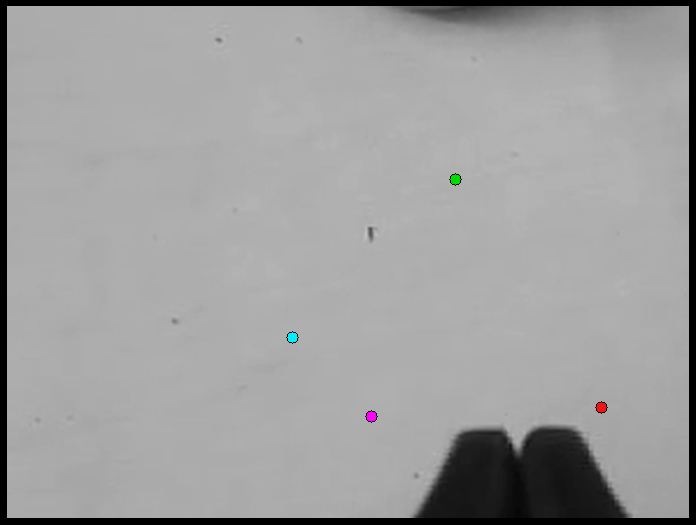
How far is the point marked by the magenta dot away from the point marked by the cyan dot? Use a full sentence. Taking depth into account, the point marked by the magenta dot and the point marked by the cyan dot are 1.0 inches apart.
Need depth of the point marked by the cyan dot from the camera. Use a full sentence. In camera coordinates, the point marked by the cyan dot has a depth of 10.9 inches.
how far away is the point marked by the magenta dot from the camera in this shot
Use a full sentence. Seen from the camera, the point marked by the magenta dot lies at a depth of 10.8 inches.
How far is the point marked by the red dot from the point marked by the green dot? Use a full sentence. Taking depth into account, the point marked by the red dot and the point marked by the green dot are 2.7 inches apart.
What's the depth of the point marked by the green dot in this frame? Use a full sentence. From the lens, the point marked by the green dot is about 11.3 inches away.
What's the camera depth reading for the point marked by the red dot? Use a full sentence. The photo places the point marked by the red dot at a depth of 10.9 inches.
